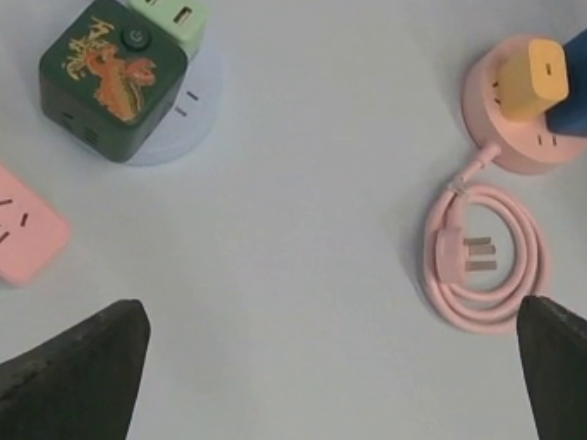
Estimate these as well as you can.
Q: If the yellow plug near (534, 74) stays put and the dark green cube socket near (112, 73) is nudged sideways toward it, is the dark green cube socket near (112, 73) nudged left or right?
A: right
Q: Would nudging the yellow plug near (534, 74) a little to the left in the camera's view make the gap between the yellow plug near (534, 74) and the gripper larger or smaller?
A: smaller
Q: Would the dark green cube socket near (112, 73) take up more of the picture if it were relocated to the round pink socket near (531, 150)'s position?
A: no
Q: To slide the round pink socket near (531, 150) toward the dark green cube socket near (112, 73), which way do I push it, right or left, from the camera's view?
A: left
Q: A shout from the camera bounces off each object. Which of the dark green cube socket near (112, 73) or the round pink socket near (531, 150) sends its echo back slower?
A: the round pink socket
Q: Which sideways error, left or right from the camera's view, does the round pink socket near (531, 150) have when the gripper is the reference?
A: right
